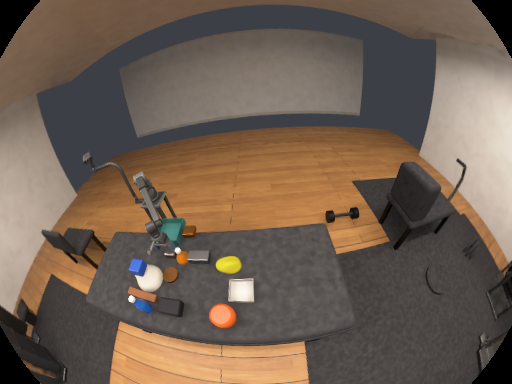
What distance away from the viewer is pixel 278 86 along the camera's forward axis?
5800mm

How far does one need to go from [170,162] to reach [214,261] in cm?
367.4

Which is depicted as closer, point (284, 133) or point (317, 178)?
point (317, 178)

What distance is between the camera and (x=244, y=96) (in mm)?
6033

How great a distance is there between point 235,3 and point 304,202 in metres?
4.231

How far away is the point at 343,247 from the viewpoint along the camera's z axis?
5.714ft

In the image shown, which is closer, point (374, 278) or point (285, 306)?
point (285, 306)

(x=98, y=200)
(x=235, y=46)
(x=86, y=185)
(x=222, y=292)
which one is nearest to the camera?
(x=222, y=292)

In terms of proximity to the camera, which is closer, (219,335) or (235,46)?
(219,335)

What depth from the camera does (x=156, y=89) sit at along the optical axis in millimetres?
5484

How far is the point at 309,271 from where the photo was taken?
2.688ft

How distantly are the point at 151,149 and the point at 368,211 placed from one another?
19.795ft

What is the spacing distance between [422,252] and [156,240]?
2764 millimetres

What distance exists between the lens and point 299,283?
2.540 feet

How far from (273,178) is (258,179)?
10.01 inches

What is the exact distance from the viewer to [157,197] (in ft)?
4.033

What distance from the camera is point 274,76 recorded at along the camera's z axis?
5.548 meters

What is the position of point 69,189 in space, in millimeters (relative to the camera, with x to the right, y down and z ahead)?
(-5470, -73, 2977)

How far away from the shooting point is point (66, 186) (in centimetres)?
286.0

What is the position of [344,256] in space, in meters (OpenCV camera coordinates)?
(0.964, 0.703, 1.638)

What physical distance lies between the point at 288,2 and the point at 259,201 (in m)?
4.256

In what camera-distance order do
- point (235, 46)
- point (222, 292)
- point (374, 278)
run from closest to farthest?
point (222, 292), point (374, 278), point (235, 46)

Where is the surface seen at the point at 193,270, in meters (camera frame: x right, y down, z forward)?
(-0.354, 0.445, 0.873)
